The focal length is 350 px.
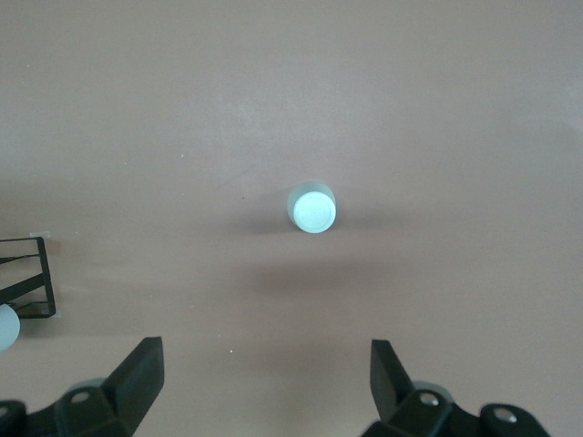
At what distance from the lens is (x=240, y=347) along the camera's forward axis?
0.58 metres

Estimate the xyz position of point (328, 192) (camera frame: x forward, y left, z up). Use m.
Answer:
(0.543, -0.053, 0.042)

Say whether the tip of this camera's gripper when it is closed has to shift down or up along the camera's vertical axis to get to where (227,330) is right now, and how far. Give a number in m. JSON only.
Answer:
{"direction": "down", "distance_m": 0.123}

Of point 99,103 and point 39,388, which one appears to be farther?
point 39,388

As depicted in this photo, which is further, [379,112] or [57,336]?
[57,336]

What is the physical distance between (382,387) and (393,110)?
1.545ft

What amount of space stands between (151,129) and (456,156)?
466mm

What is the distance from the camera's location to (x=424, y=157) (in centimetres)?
53.9

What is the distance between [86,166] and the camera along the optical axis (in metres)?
0.54

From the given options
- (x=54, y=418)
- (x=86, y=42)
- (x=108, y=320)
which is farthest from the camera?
(x=108, y=320)

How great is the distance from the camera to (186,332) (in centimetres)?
58.0

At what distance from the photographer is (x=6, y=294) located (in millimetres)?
485

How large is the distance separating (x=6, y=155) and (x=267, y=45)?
42.8cm

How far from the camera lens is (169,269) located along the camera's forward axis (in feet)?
1.85

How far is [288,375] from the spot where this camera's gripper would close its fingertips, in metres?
0.48

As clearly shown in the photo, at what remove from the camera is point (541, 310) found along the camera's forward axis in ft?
1.90

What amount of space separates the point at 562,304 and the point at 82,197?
0.79 metres

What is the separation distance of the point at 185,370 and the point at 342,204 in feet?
1.26

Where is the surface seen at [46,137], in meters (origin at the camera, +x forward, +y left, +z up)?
(0.528, 0.373, 0.126)

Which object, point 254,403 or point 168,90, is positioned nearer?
point 168,90

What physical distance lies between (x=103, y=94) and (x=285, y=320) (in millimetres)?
448

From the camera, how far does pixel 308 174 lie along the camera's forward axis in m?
0.54

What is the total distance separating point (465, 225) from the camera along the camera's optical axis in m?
0.56

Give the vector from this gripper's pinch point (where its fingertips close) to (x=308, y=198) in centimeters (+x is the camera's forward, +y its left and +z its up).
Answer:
(30.3, -3.0, 8.7)

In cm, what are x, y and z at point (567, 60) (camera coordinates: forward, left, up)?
(51.8, -40.5, 23.6)

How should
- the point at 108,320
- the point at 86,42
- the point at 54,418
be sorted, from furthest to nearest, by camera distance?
the point at 108,320 > the point at 86,42 > the point at 54,418

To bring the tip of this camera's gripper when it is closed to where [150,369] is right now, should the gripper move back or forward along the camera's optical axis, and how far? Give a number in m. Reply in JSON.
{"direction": "back", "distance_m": 0.026}
